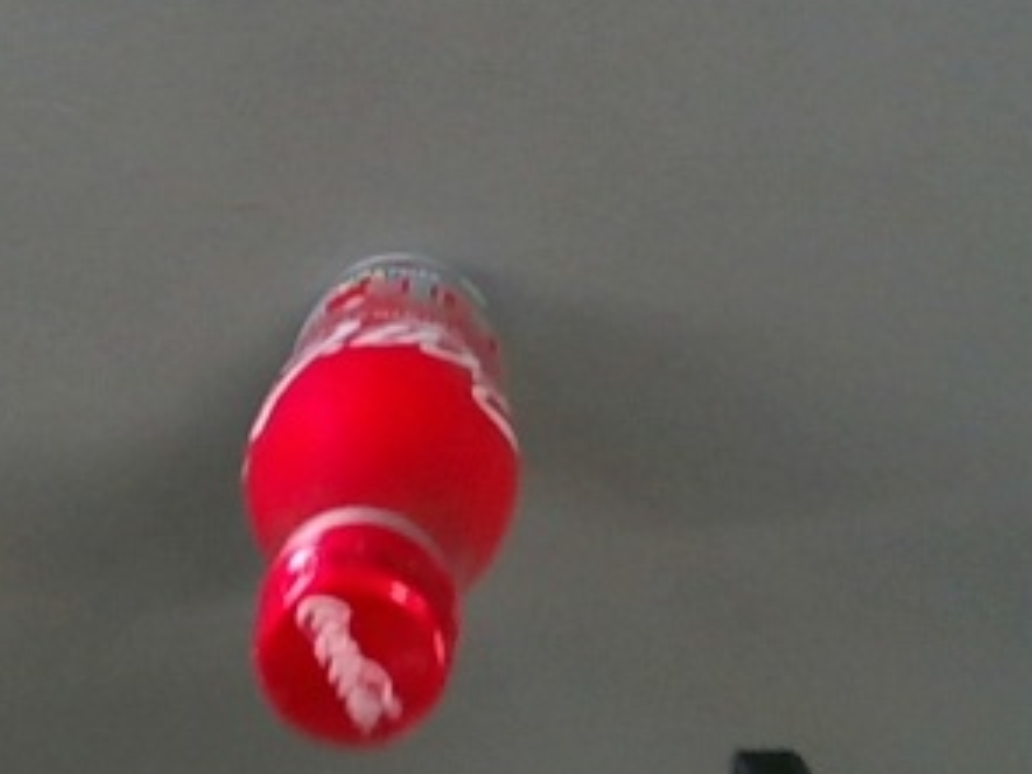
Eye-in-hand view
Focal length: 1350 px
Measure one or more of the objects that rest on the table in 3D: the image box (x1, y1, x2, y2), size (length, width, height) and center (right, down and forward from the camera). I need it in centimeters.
red coca-cola bottle: [245, 256, 518, 746], [4.2, 3.2, 18.3], [-2.4, 0.3, 25.2] cm

